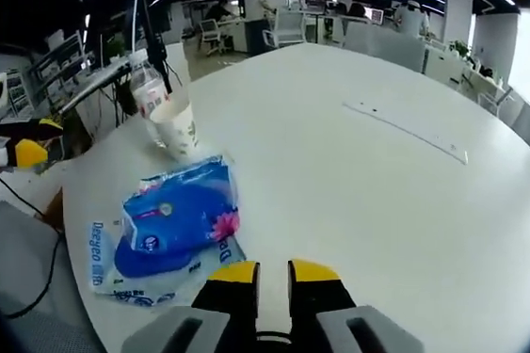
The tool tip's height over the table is 6cm.
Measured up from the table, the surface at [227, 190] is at 4cm.
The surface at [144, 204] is 4cm above the table.
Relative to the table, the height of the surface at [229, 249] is 2cm.
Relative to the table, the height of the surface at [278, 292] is 0cm.
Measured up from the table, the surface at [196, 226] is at 2cm.
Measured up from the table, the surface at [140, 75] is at 14cm.
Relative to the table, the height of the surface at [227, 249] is 2cm.
